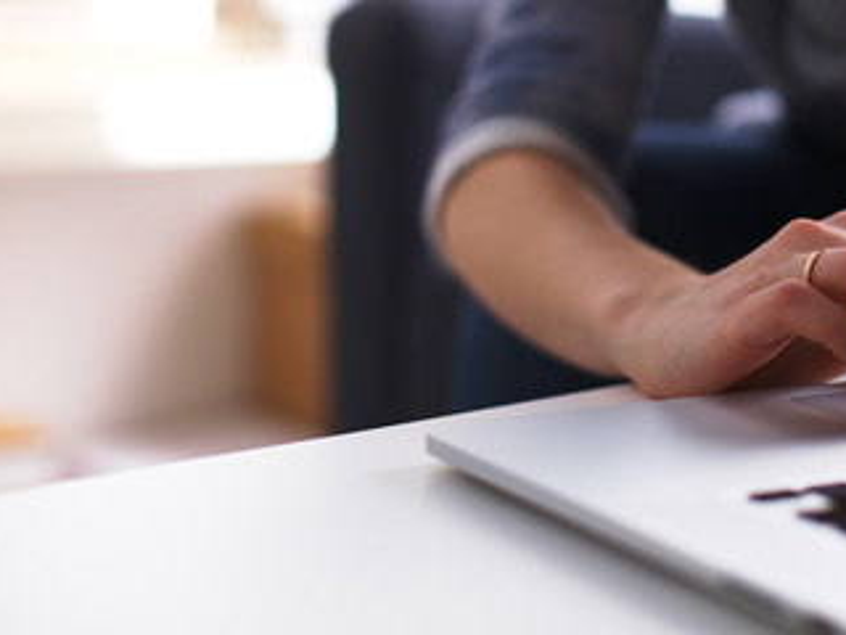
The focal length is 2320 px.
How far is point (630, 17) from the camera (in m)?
1.54
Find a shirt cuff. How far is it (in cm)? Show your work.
Pixel: (511, 141)
Edges: (434, 168), (593, 160)
Size in the image = √((593 - 434)² + (168 - 160)²) = 159 px
True size ≈ 9.7 cm
Depth = focal length · true size / size in the image = 2320 · 9.7 / 159 = 141.5 cm
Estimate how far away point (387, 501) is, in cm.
91.5
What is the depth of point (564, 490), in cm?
87.1
